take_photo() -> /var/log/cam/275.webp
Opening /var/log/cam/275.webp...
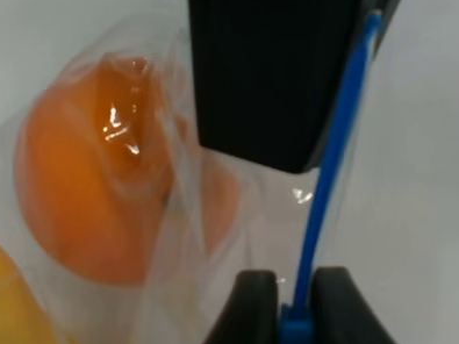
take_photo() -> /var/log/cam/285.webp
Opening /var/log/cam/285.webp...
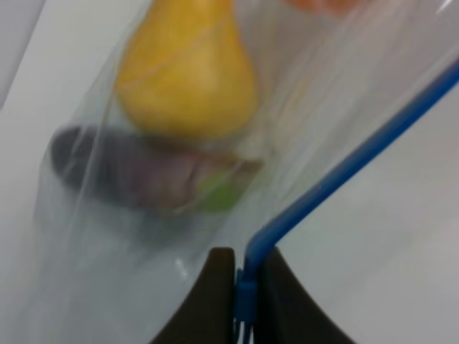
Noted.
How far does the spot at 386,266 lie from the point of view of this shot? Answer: 19.4 centimeters
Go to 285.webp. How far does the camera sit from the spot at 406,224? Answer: 19.5 centimeters
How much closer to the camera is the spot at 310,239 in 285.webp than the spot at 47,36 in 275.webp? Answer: 13.9 centimeters
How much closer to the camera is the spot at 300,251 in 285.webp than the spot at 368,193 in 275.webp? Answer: 3.6 centimeters
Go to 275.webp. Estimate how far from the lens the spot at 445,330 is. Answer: 22.0 centimeters
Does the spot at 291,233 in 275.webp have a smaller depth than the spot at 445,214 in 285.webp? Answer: No
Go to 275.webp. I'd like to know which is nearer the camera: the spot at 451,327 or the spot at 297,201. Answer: The spot at 451,327
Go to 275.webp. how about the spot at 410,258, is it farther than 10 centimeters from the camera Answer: Yes
